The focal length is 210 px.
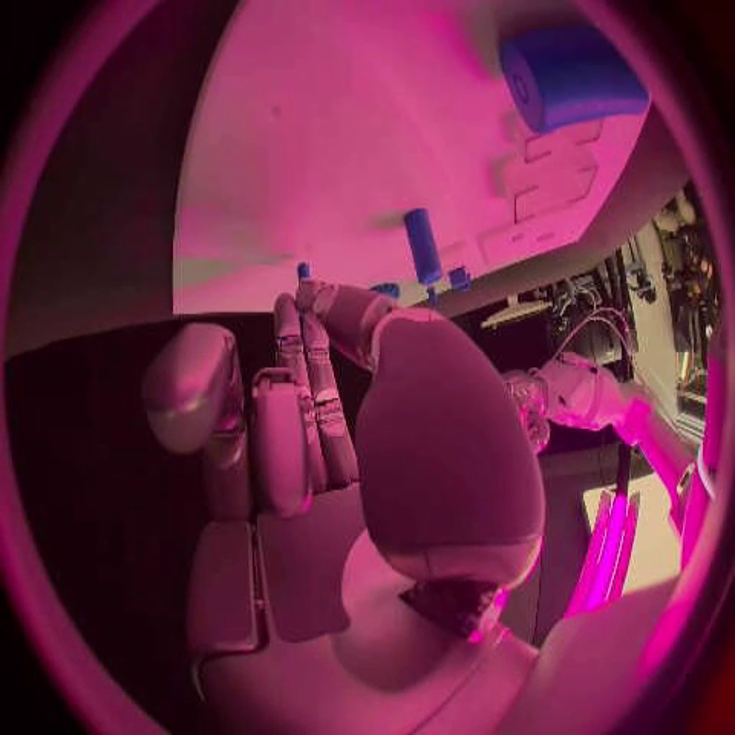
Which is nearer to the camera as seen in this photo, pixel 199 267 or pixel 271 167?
pixel 271 167

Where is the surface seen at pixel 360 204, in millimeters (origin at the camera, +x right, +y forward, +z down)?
(-2, 110, -80)

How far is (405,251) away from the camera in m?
0.182

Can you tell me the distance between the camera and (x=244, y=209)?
82 millimetres

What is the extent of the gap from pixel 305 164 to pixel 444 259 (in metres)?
0.181

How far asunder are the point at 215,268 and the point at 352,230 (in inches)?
3.98

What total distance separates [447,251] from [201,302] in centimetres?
24.7

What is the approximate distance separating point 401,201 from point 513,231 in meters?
0.142

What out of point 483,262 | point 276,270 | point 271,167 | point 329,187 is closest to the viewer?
point 271,167

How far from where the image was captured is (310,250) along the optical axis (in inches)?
5.55

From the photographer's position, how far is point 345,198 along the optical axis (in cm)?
10.2

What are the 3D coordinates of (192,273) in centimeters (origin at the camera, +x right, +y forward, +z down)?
(-11.9, 10.7, -5.2)

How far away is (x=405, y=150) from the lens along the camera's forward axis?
3.08 inches

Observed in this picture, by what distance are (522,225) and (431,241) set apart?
13.5 cm

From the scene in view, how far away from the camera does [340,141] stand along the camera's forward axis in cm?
6.7

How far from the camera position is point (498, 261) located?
24.1cm

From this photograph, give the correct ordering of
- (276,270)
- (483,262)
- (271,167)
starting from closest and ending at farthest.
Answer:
(271,167), (276,270), (483,262)

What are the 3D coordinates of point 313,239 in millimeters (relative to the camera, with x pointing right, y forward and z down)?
(-35, 130, -71)

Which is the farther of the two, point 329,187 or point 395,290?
point 395,290

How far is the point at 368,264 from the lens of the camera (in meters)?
0.191

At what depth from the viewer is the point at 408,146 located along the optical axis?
0.076 meters

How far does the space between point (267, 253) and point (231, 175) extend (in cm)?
6.5

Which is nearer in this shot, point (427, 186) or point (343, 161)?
point (343, 161)
